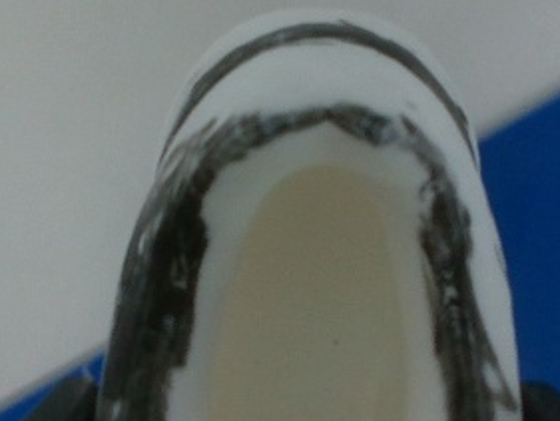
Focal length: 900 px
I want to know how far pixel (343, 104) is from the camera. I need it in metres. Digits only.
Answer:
0.112
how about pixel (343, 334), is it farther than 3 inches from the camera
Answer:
yes
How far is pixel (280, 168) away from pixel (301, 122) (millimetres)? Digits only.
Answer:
6
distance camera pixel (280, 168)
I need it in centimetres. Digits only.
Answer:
11.3
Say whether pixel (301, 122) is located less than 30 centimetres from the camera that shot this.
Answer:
yes
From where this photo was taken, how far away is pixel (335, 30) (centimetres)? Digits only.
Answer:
17.1
